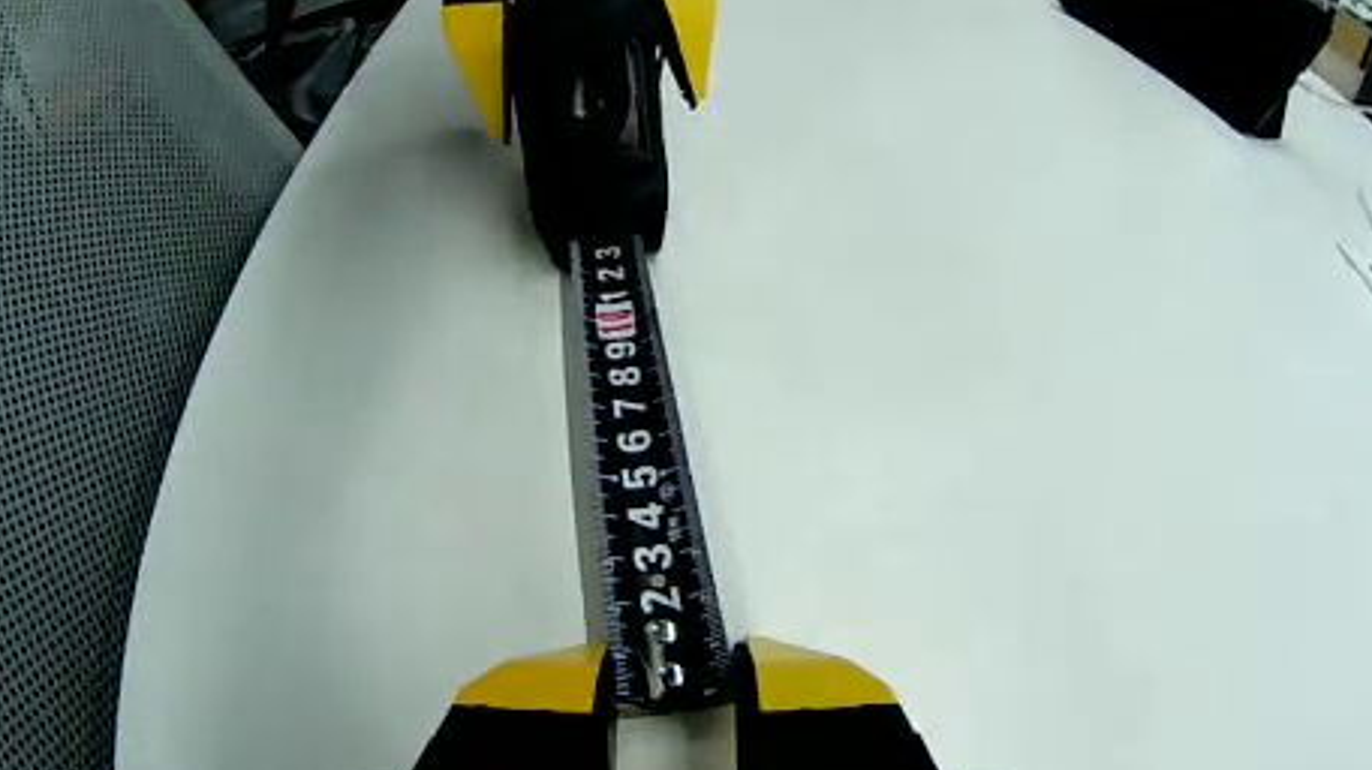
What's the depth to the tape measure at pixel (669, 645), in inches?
5in
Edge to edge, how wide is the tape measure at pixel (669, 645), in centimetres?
2cm
